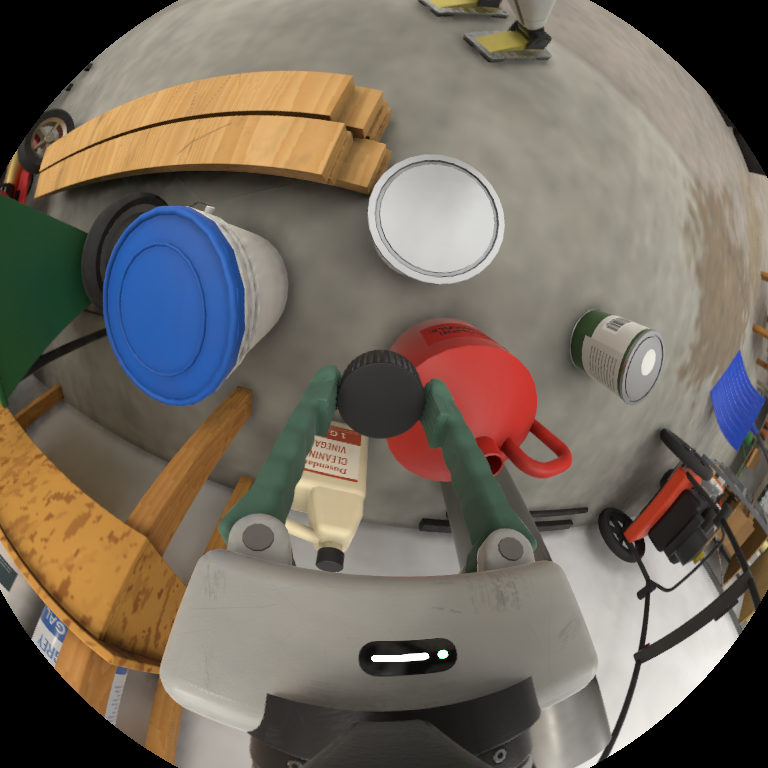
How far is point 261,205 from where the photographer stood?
38.7cm

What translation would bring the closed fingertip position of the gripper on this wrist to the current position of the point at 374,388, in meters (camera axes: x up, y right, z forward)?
(0.005, -0.004, -0.016)

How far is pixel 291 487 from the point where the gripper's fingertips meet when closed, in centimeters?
9.6

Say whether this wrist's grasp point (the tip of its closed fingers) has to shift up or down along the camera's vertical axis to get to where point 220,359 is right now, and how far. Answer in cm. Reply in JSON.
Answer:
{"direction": "up", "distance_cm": 3.7}

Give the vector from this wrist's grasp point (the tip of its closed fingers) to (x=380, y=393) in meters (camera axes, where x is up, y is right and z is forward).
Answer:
(0.002, 0.000, -0.015)

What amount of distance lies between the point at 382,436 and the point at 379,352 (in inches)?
2.23

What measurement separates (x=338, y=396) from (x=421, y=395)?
52 millimetres

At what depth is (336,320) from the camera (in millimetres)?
495

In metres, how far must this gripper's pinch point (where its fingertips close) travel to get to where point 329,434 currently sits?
0.386

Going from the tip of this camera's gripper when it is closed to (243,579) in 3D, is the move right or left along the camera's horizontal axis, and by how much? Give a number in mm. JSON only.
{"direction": "left", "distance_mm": 28}

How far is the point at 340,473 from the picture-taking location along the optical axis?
1.454 feet

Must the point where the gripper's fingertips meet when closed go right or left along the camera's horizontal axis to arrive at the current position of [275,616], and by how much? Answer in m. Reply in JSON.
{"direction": "left", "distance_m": 0.019}

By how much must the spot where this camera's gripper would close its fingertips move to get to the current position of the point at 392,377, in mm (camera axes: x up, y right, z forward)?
(11, 7, -19)

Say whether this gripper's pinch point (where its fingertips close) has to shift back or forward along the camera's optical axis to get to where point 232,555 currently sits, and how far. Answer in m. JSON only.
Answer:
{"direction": "back", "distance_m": 0.132}

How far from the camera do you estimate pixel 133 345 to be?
10.13 inches

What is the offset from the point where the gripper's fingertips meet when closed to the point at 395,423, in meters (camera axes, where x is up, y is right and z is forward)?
(-0.019, 0.010, -0.005)

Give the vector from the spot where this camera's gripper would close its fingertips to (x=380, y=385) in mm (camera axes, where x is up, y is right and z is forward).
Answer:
(6, 0, -17)

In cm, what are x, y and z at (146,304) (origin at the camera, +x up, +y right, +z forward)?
(10.5, -31.5, 23.5)

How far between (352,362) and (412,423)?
0.057m

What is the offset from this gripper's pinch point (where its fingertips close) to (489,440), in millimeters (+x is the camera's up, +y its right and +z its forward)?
(-61, 130, 120)
